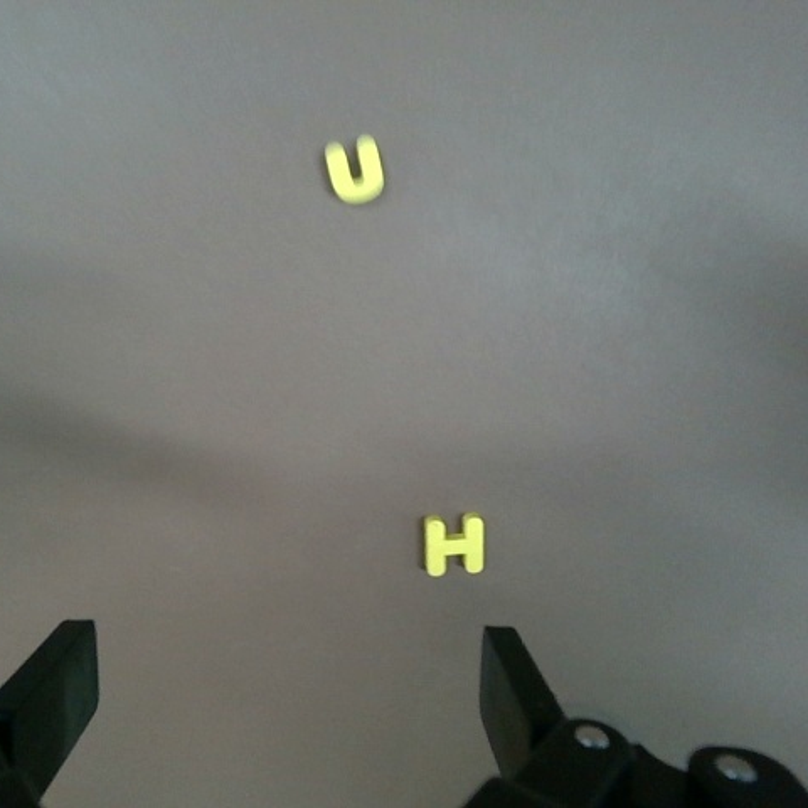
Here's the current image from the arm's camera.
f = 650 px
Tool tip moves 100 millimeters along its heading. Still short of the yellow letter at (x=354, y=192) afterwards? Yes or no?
yes
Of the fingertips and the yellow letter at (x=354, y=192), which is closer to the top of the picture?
The yellow letter at (x=354, y=192) is nearer the top of the picture than the fingertips.
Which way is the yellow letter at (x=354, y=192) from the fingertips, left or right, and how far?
0.8 inches right, roughly.
